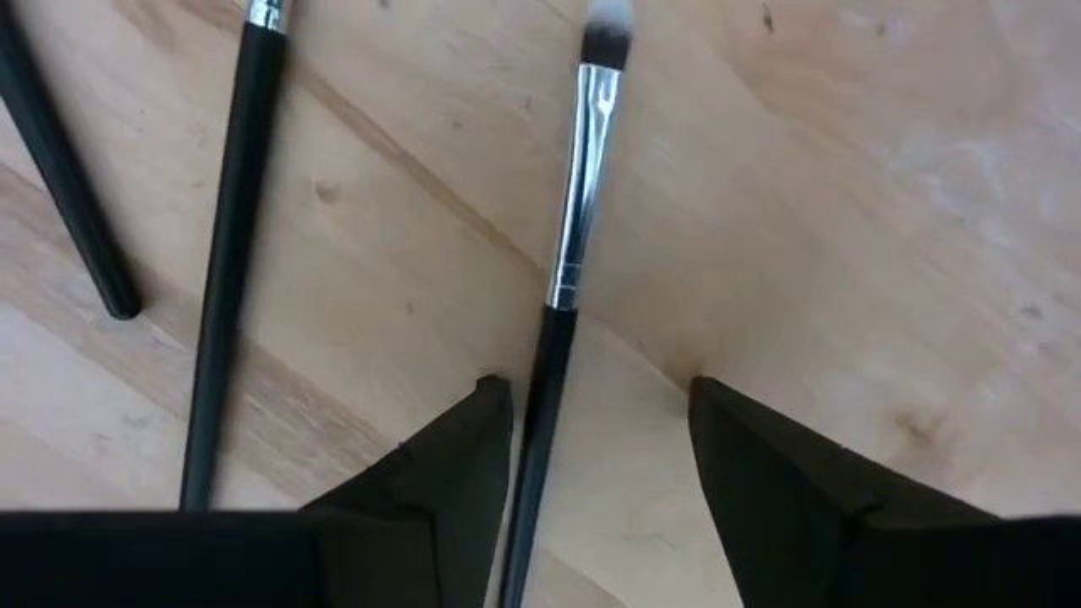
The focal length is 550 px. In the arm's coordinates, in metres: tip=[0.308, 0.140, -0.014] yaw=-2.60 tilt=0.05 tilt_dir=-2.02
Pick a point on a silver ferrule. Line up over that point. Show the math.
Silver ferrule: at (598, 78)
Where the gripper would land: (595, 398)
Error right in the picture ~ -0.003 m
Error up in the picture ~ 0.060 m
Picture right, in the arm's axes = (cos(yaw), sin(yaw)) = (cos(-2.60), sin(-2.60)) = (-0.857, -0.516)
Picture up, in the arm's axes = (-sin(yaw), cos(yaw)) = (0.516, -0.857)
Move = error right * picture right + error up * picture up = -0.003 * (-0.857, -0.516) + 0.060 * (0.516, -0.857) = (0.034, -0.050) m
Target = tip + move = (0.308, 0.140) + (0.034, -0.050) = (0.342, 0.090) m
Length of the move = sqrt(0.034**2 + (-0.050)**2) = 0.060 m
Already lined up (within 0.02 m)? 0.060 >= 0.02, so no
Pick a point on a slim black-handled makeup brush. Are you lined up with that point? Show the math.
Slim black-handled makeup brush: at (546, 387)
Where the gripper would land: (595, 398)
Error right in the picture ~ -0.011 m
Error up in the picture ~ 0.008 m
Picture right, in the arm's axes = (cos(yaw), sin(yaw)) = (cos(-2.60), sin(-2.60)) = (-0.857, -0.516)
Picture up, in the arm's axes = (-sin(yaw), cos(yaw)) = (0.516, -0.857)
Move = error right * picture right + error up * picture up = -0.011 * (-0.857, -0.516) + 0.008 * (0.516, -0.857) = (0.014, -0.001) m
Target = tip + move = (0.308, 0.140) + (0.014, -0.001) = (0.322, 0.139) m
Length of the move = sqrt(0.014**2 + (-0.001)**2) = 0.014 m
Lined up (within 0.02 m)? 0.014 < 0.02, so yes
